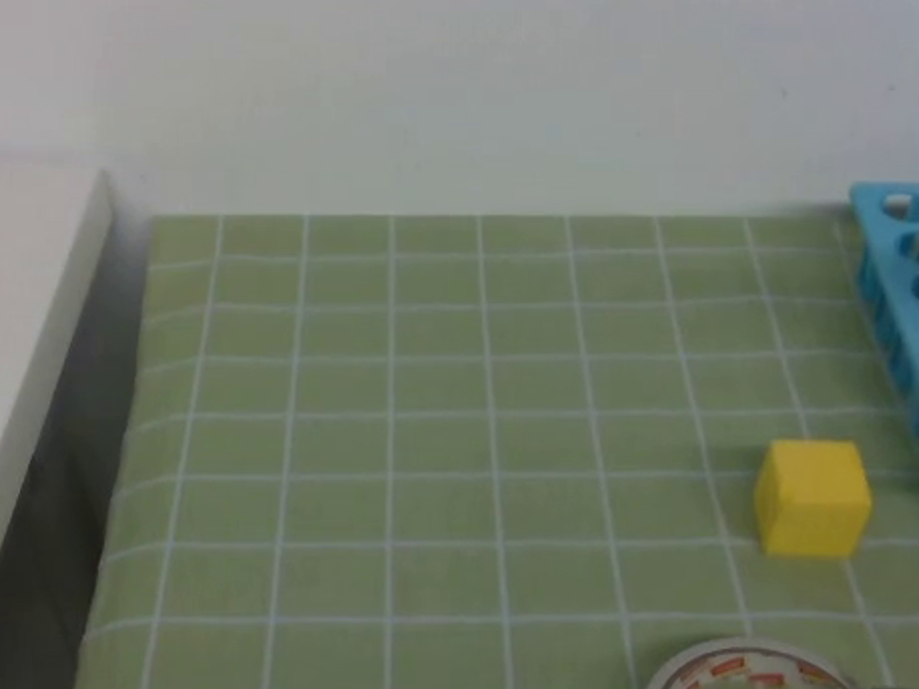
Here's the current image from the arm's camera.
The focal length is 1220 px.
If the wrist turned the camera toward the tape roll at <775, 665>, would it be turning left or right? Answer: right
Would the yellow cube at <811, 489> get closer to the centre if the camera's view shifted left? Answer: no
